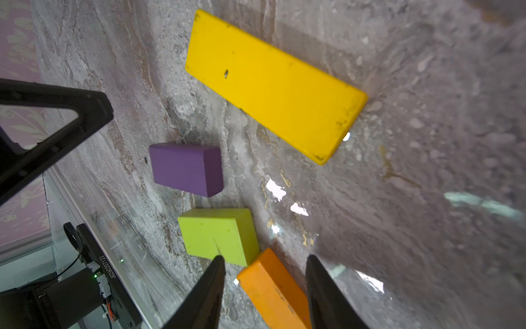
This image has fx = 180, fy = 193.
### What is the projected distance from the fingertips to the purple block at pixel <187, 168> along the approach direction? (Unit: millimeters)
44 mm

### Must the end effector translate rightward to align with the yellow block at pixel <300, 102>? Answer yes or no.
yes

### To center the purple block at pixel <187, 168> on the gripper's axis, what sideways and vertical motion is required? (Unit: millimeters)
left by 51 mm, up by 30 mm

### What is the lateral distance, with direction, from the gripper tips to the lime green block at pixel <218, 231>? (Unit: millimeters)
left by 30 mm

